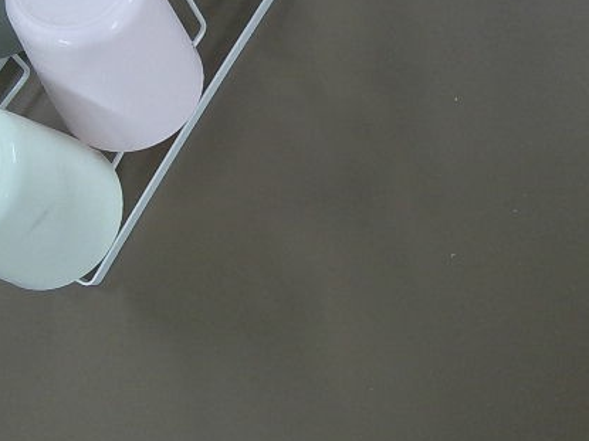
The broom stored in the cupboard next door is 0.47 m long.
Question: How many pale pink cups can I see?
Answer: One

Question: Give the 3D distance separating point (345, 65) and point (253, 302). A rough figure will do. Reply in plain English.
Answer: Point (345, 65) and point (253, 302) are 152 mm apart.

Question: Taking depth into account, what's the distance between point (284, 430) and the mug rack at pixel (153, 183)? A rough figure will do. Reply in plain English.
Answer: Between point (284, 430) and the mug rack at pixel (153, 183), the distance is 160 mm.

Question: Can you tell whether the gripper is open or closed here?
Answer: No, the gripper isn't visible

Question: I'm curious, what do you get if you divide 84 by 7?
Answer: 12

Question: distance camera the mug rack at pixel (153, 183)
A rough figure will do. Reply in plain English.
Answer: Relative to the camera, the mug rack at pixel (153, 183) sits at a depth of 389 mm.

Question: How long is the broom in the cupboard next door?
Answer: 0.47 m

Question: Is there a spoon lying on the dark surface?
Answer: No, there isn't

